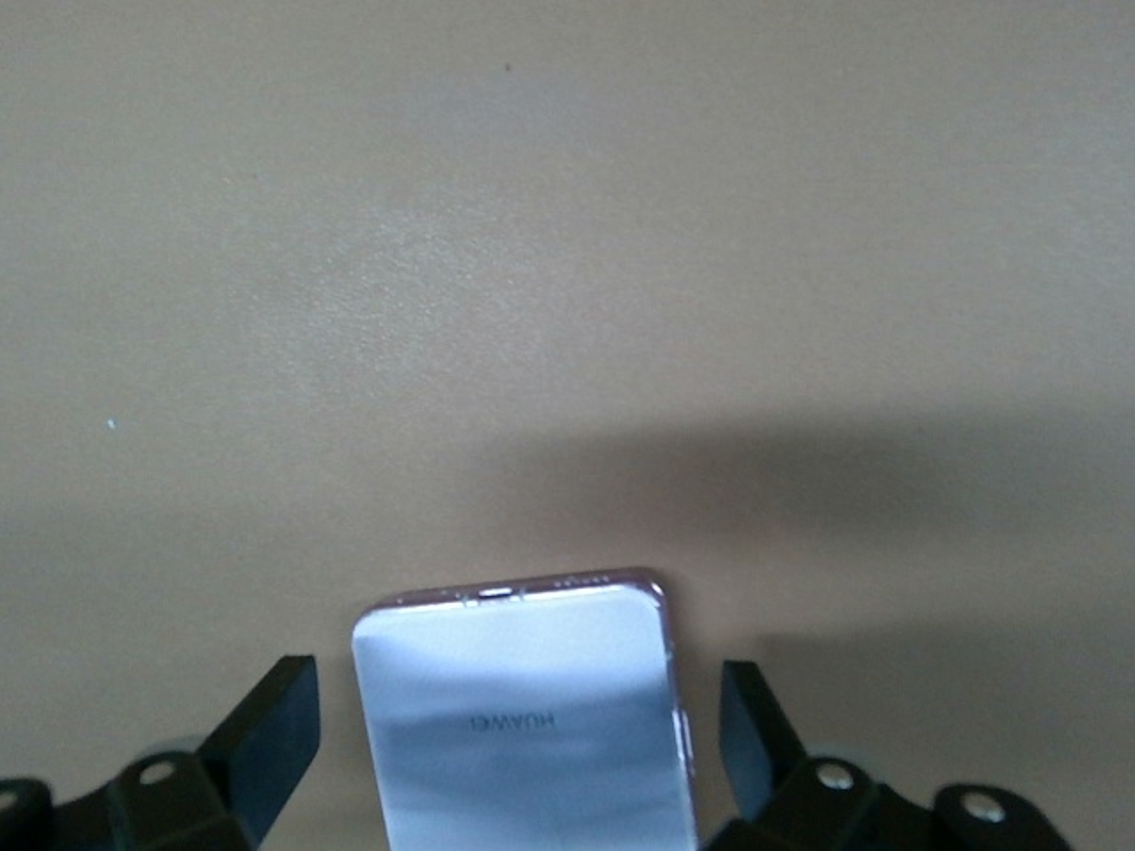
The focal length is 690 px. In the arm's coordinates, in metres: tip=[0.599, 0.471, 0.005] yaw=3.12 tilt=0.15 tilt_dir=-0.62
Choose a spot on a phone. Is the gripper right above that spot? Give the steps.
Phone: at (524, 708)
Going straight down, the gripper lands at: (526, 678)
Offset right in the image ≈ 0.000 m
Offset up in the image ≈ -0.006 m
Image right, in the arm's axes = (cos(yaw), sin(yaw)) = (cos(3.12), sin(3.12)) = (-1.000, 0.022)
Image up, in the arm's axes = (-sin(yaw), cos(yaw)) = (-0.022, -1.000)
Move = offset right · image right + offset up · image up = 0.000 · (-1.000, 0.022) + (-0.006) · (-0.022, -1.000) = (0.000, 0.006) m
Goal = tip + move = (0.599, 0.471) + (0.000, 0.006) = (0.599, 0.477) m
Length of the move = √(0.000² + 0.006²) = 0.006 m
Lined up (within 0.02 m)? 0.006 < 0.02, so yes
